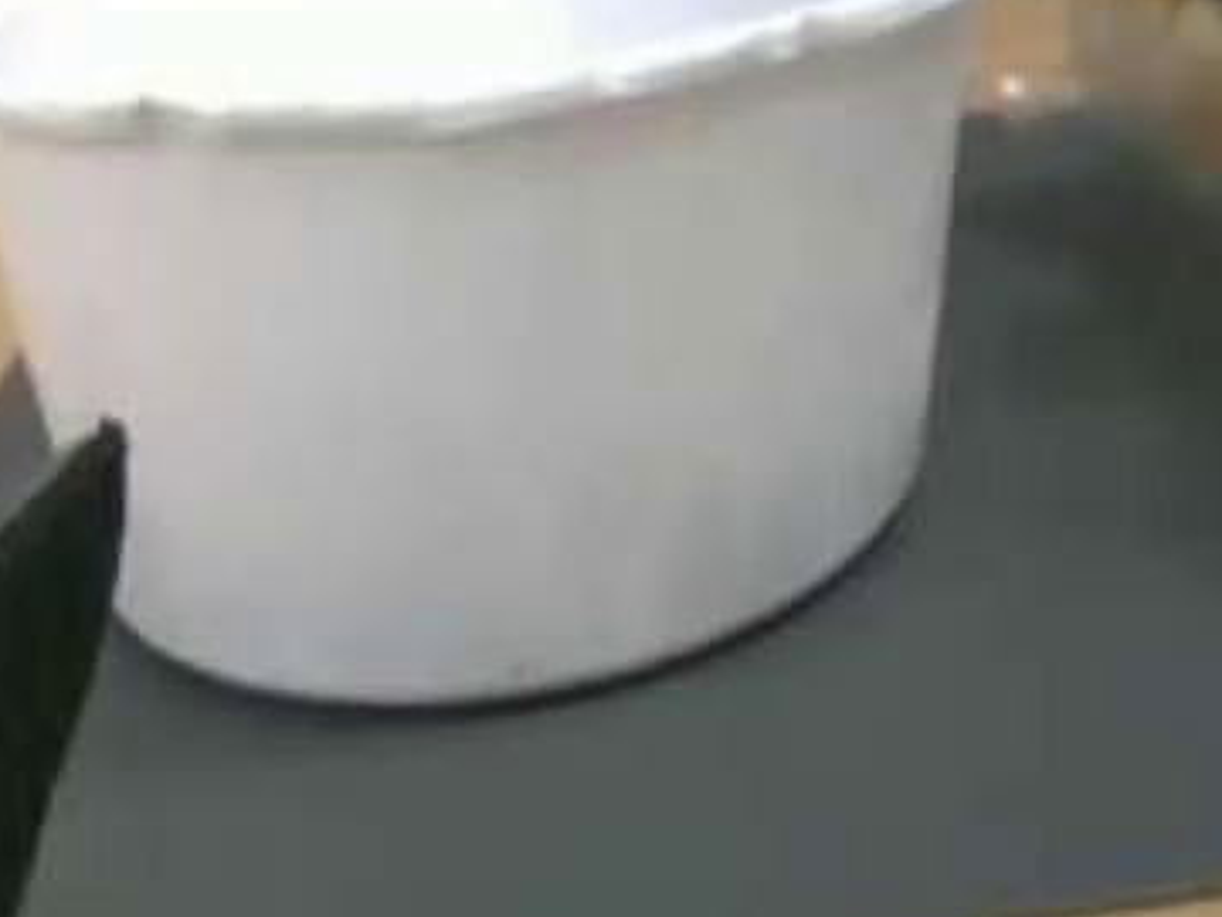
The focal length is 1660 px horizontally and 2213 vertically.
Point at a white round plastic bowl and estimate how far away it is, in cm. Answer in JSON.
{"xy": [476, 225], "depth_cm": 27.9}
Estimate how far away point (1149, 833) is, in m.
0.281
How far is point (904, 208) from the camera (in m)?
0.327
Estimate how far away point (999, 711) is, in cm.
31.3
